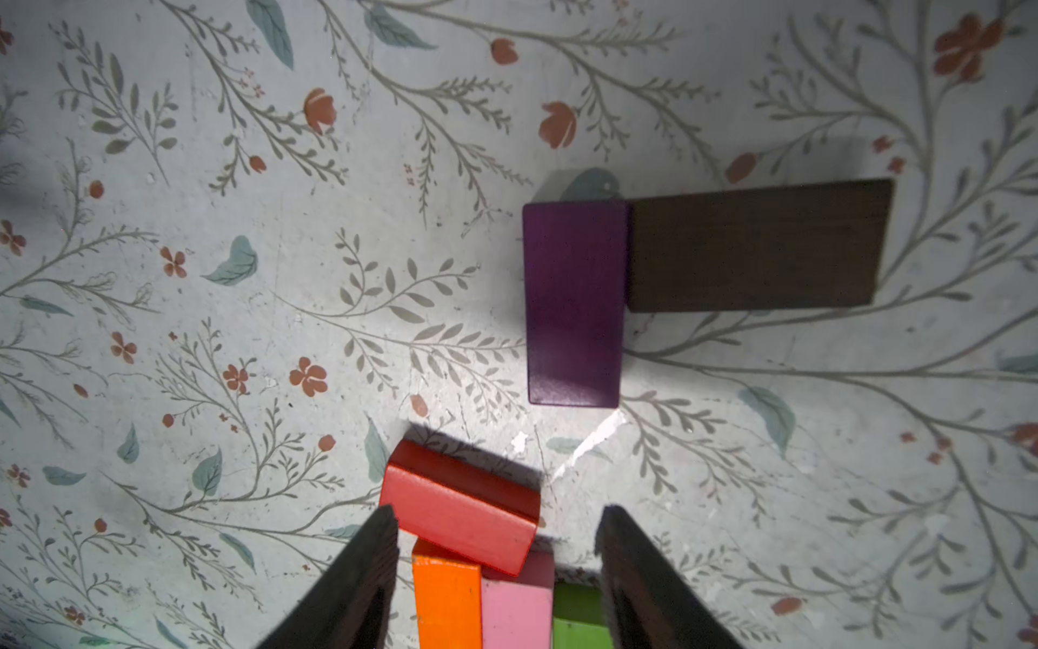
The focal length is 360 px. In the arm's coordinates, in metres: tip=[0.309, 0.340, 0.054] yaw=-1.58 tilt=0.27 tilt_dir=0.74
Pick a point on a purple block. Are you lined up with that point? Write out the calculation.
Purple block: at (572, 303)
Going straight down, the gripper lands at: (528, 429)
Error right in the image ≈ 0.014 m
Error up in the image ≈ 0.050 m
Image right, in the arm's axes = (cos(yaw), sin(yaw)) = (cos(-1.58), sin(-1.58)) = (-0.009, -1.000)
Image up, in the arm's axes = (-sin(yaw), cos(yaw)) = (1.000, -0.009)
Move = error right × image right + error up × image up = 0.014 × (-0.009, -1.000) + 0.050 × (1.000, -0.009) = (0.050, -0.014) m
Goal = tip + move = (0.309, 0.340) + (0.050, -0.014) = (0.359, 0.326) m
Distance to move = √(0.050² + (-0.014)²) = 0.052 m
Lined up (within 0.02 m)? 0.052 ≥ 0.02, so no
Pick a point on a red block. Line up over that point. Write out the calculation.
Red block: at (460, 505)
Going straight down, the gripper lands at: (528, 429)
Error right in the image ≈ -0.024 m
Error up in the image ≈ -0.025 m
Image right, in the arm's axes = (cos(yaw), sin(yaw)) = (cos(-1.58), sin(-1.58)) = (-0.009, -1.000)
Image up, in the arm's axes = (-sin(yaw), cos(yaw)) = (1.000, -0.009)
Move = error right × image right + error up × image up = -0.024 × (-0.009, -1.000) + (-0.025) × (1.000, -0.009) = (-0.025, 0.024) m
Goal = tip + move = (0.309, 0.340) + (-0.025, 0.024) = (0.284, 0.364) m
Distance to move = √((-0.025)² + 0.024²) = 0.035 m
Already lined up (within 0.02 m)? 0.035 ≥ 0.02, so no
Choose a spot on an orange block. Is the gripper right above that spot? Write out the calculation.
Orange block: at (447, 602)
Going straight down, the gripper lands at: (528, 429)
Error right in the image ≈ -0.031 m
Error up in the image ≈ -0.073 m
Image right, in the arm's axes = (cos(yaw), sin(yaw)) = (cos(-1.58), sin(-1.58)) = (-0.009, -1.000)
Image up, in the arm's axes = (-sin(yaw), cos(yaw)) = (1.000, -0.009)
Move = error right × image right + error up × image up = -0.031 × (-0.009, -1.000) + (-0.073) × (1.000, -0.009) = (-0.073, 0.032) m
Goal = tip + move = (0.309, 0.340) + (-0.073, 0.032) = (0.236, 0.372) m
Distance to move = √((-0.073)² + 0.032²) = 0.080 m
Lined up (within 0.02 m)? 0.080 ≥ 0.02, so no
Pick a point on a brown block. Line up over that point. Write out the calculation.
Brown block: at (754, 246)
Going straight down, the gripper lands at: (528, 429)
Error right in the image ≈ 0.058 m
Error up in the image ≈ 0.066 m
Image right, in the arm's axes = (cos(yaw), sin(yaw)) = (cos(-1.58), sin(-1.58)) = (-0.009, -1.000)
Image up, in the arm's axes = (-sin(yaw), cos(yaw)) = (1.000, -0.009)
Move = error right × image right + error up × image up = 0.058 × (-0.009, -1.000) + 0.066 × (1.000, -0.009) = (0.065, -0.059) m
Goal = tip + move = (0.309, 0.340) + (0.065, -0.059) = (0.374, 0.281) m
Distance to move = √(0.065² + (-0.059)²) = 0.088 m
Already lined up (within 0.02 m)? 0.088 ≥ 0.02, so no
